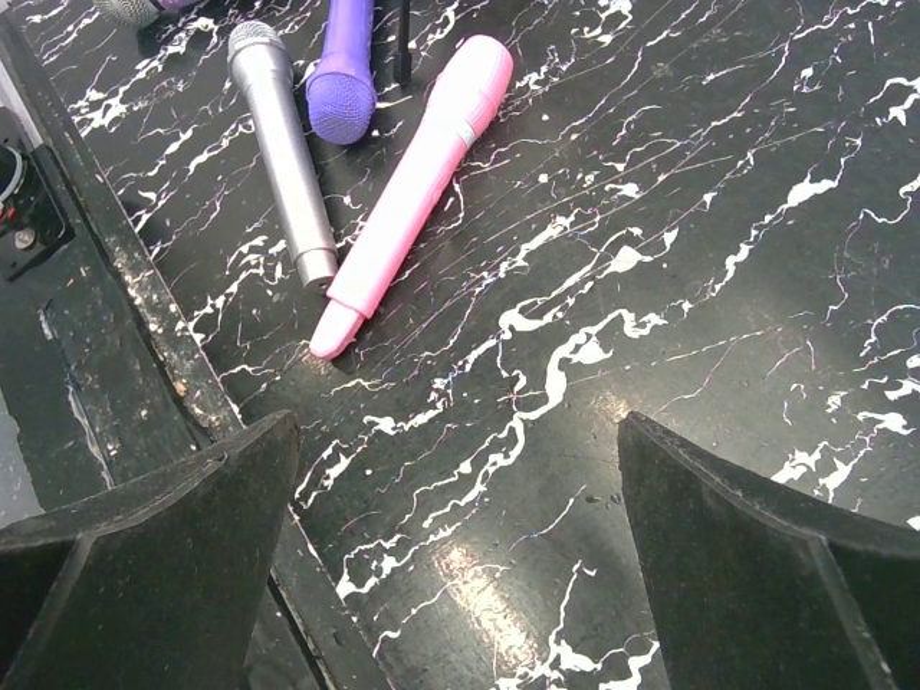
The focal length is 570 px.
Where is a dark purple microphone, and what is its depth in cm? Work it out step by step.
Location: (339, 86)
Edges: (314, 72), (370, 72)
Apparent span = 370 - 314 = 56 px
Physical span ≈ 3.9 cm
Distance from the camera = focal length × physical span / apparent span = 570 × 3.9 / 56 = 39.7 cm
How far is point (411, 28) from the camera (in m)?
0.444
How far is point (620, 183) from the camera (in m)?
0.356
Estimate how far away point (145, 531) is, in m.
0.078
